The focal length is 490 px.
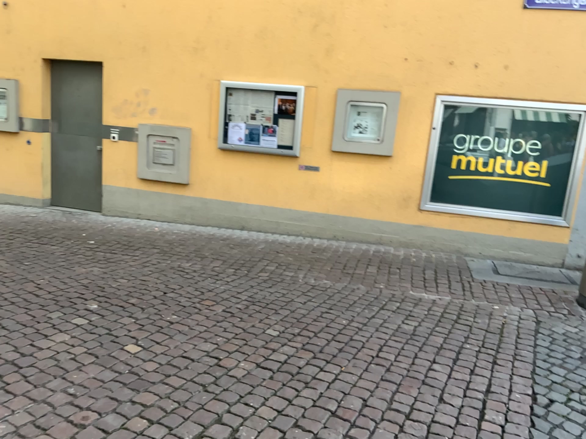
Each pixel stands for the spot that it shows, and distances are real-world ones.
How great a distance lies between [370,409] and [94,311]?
2001 millimetres

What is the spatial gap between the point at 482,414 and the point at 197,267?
2.83 m

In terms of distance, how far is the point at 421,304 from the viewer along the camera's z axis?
12.7ft

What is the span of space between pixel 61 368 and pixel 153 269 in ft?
6.01

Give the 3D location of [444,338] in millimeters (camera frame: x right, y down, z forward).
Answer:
(1035, 789, 3238)

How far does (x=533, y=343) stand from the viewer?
128 inches

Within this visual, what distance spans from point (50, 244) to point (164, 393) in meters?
3.22

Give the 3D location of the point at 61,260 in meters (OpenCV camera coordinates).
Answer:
(-2.05, 0.37, 4.42)

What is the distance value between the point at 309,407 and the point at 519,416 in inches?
40.7

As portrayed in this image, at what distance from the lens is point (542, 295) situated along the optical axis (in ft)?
14.1

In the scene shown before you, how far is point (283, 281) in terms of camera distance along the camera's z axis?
425 centimetres

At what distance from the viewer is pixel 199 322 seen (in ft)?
10.7

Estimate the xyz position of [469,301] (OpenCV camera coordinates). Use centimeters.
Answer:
(148, 67, 398)

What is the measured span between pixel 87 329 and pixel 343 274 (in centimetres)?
233

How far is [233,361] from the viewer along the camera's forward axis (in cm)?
277

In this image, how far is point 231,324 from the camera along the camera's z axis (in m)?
3.27

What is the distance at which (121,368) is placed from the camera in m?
2.61

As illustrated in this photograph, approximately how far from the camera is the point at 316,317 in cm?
347
